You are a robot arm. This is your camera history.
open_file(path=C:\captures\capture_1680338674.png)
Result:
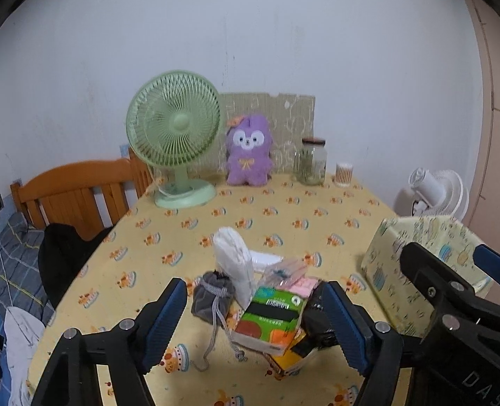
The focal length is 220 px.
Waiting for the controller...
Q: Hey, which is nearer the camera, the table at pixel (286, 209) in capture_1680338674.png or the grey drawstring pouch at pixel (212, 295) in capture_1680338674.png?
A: The grey drawstring pouch.
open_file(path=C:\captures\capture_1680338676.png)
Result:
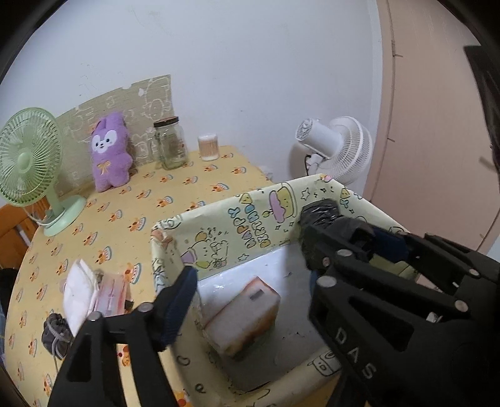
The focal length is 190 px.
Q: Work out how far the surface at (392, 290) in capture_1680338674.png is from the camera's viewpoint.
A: 21 cm.
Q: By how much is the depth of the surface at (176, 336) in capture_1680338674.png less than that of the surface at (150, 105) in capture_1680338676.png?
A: 25 cm.
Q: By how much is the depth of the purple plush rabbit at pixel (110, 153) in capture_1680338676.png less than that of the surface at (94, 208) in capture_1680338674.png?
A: 34 cm.
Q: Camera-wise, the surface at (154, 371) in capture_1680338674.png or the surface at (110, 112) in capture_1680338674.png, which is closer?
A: The surface at (154, 371) in capture_1680338674.png.
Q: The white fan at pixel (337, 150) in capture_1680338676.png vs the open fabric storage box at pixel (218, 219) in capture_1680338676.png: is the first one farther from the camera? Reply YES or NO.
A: YES.
